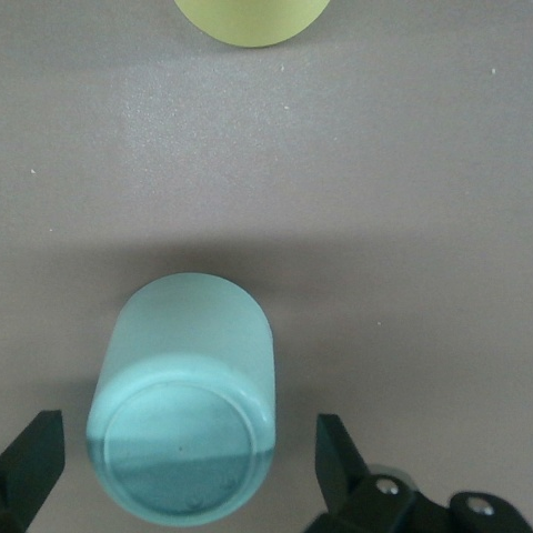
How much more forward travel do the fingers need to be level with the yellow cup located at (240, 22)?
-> 17 millimetres.
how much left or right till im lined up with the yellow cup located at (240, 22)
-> Right by 18 millimetres.
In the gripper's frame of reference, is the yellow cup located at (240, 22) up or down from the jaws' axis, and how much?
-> Up by 153 millimetres.
